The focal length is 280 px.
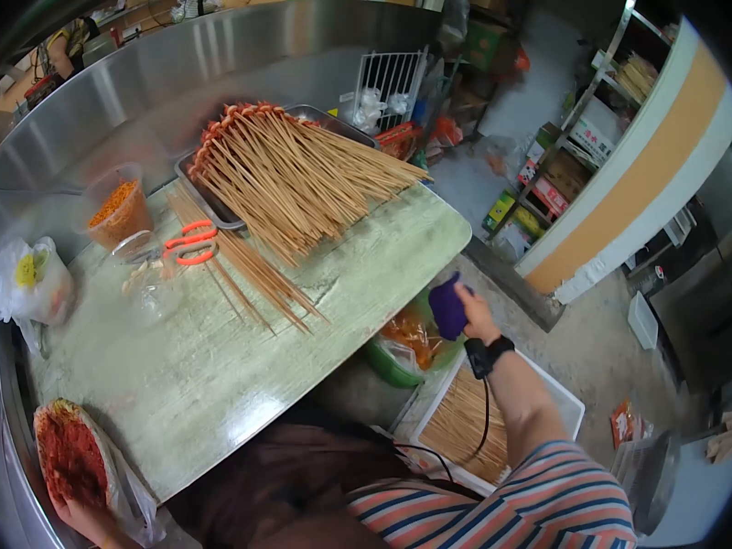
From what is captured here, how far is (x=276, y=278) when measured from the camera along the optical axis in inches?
16.84

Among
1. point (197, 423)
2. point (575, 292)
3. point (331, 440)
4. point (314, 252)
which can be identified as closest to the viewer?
point (197, 423)

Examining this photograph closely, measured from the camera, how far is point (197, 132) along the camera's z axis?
54.1 centimetres

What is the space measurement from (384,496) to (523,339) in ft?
3.676

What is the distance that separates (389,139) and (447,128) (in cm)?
101.8

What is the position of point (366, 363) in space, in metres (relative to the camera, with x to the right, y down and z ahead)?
(0.004, 0.280, 0.862)

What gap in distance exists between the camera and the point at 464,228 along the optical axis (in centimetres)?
55.4

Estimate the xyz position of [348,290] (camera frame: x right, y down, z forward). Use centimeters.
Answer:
(-2.8, 2.5, 44.2)

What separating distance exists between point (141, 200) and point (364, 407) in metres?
0.858

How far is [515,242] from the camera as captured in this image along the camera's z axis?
5.037 feet

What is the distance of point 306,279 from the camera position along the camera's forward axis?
43.8 centimetres

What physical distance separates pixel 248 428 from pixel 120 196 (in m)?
0.470

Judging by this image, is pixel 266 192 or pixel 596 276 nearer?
pixel 266 192

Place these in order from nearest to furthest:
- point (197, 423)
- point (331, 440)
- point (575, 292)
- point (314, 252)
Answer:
point (197, 423)
point (331, 440)
point (314, 252)
point (575, 292)

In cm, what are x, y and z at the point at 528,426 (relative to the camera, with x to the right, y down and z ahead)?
(23.3, 20.8, 30.5)

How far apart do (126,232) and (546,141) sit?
7.393 feet

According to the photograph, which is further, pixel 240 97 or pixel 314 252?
pixel 240 97

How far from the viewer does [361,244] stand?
48.8 centimetres

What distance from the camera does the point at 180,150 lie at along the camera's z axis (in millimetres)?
527

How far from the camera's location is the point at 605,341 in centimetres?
116.4

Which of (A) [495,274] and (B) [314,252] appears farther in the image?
(A) [495,274]

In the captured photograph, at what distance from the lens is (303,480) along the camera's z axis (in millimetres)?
305

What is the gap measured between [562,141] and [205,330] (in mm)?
1416
